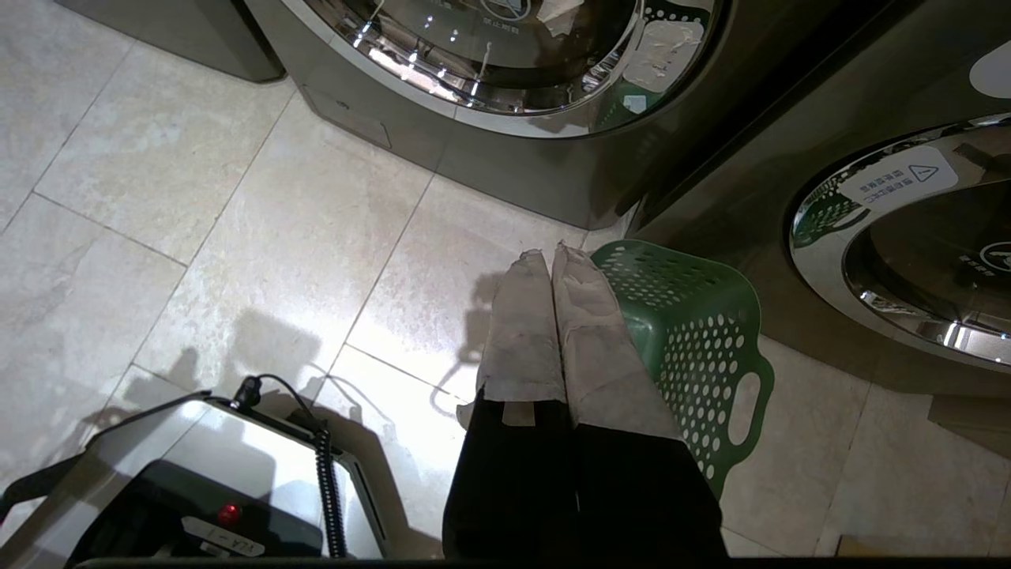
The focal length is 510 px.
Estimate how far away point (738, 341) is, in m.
0.773
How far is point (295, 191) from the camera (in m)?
1.036
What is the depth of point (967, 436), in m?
1.038
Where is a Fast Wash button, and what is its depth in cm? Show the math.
Pixel: (911, 175)
Endpoints: (850, 198), (946, 160)
Size in the image = √((946 - 850)² + (198 - 160)²) = 103 px
Actual size ≈ 9.2 cm
Distance = focal length · actual size / size in the image = 510 · 9.2 / 103 = 45.6 cm
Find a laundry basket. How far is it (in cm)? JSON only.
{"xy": [685, 297], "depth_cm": 91.5}
